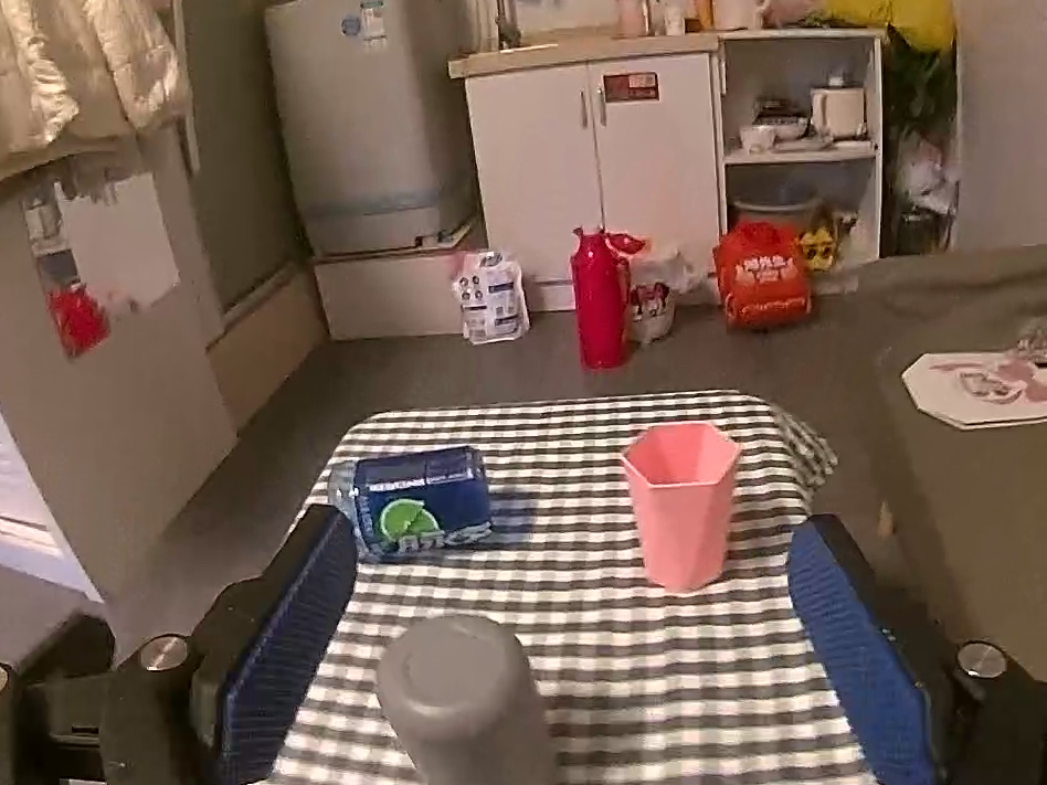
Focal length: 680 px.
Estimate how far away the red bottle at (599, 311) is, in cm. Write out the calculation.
True size ~ 35.8 cm
Endpoints: (599, 230), (599, 369)
Size in the image = 369 - 230 = 139 px
Depth = focal length * true size / size in the image = 680 * 35.8 / 139 = 175.1 cm
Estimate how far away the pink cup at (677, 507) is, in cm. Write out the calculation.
True size ~ 5.7 cm
Endpoints: (635, 516), (732, 496)
Size in the image = sqrt((732 - 635)**2 + (516 - 496)**2) = 99 px
Depth = focal length * true size / size in the image = 680 * 5.7 / 99 = 39.2 cm
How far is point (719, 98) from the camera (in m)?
1.76
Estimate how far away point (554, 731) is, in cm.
32.1
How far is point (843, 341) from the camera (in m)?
1.71
